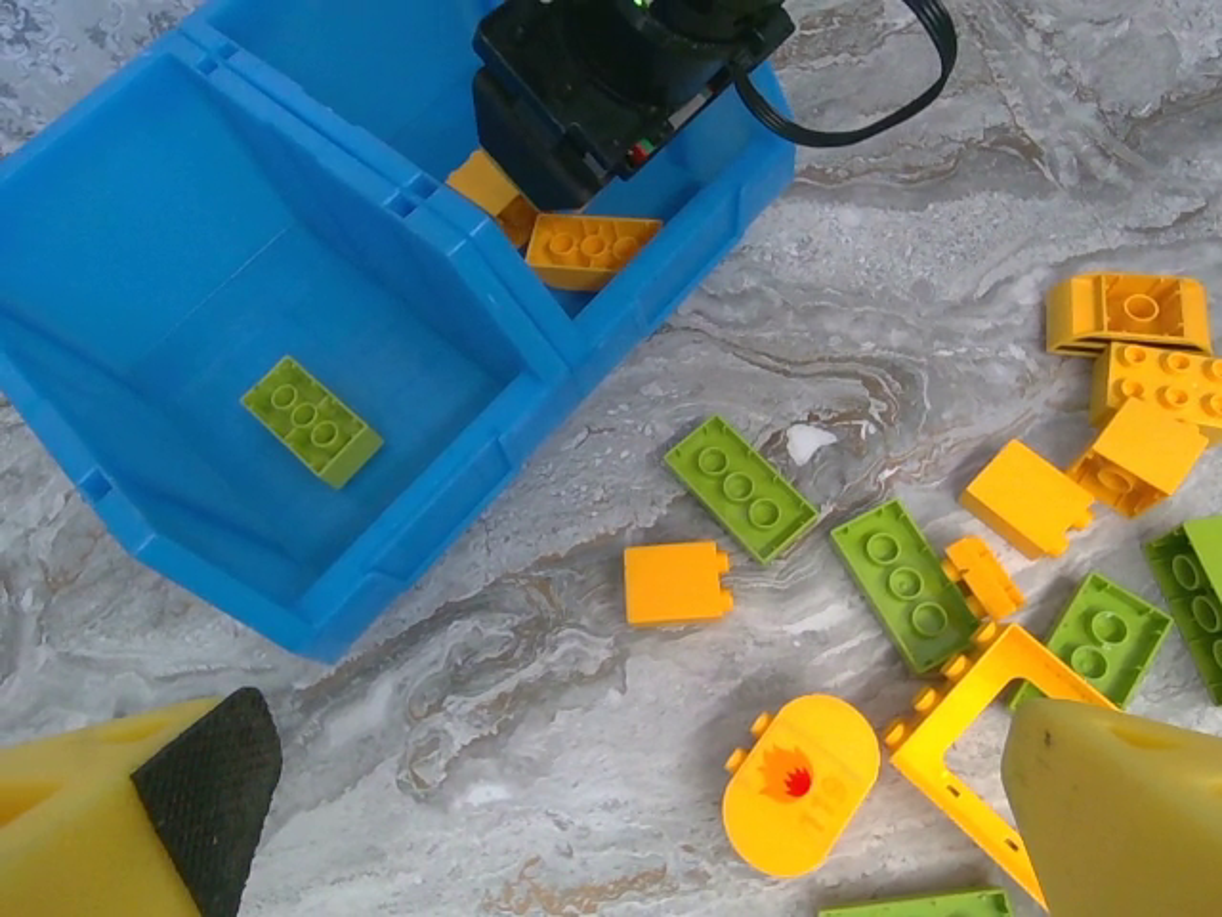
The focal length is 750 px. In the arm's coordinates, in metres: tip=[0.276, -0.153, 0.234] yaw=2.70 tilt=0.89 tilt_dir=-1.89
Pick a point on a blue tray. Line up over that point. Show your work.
Blue tray: pixel (174, 251)
Where the gripper would land: (718, 784)
Offset right in the image ≈ -0.262 m
Offset up in the image ≈ 0.251 m
Image right, in the arm's axes = (cos(yaw), sin(yaw)) = (cos(2.70), sin(2.70)) = (-0.904, 0.427)
Image up, in the arm's axes = (-sin(yaw), cos(yaw)) = (-0.427, -0.904)
Move = offset right * image right + offset up * image up = -0.262 * (-0.904, 0.427) + 0.251 * (-0.427, -0.904) = (0.130, -0.339) m
Target = tip + move = (0.276, -0.153) + (0.130, -0.339) = (0.406, -0.492) m
Distance to move = sqrt(0.130^2 + (-0.339)^2) = 0.363 m
Lined up before moving (within 0.02 m)? 0.363 >= 0.02, so no
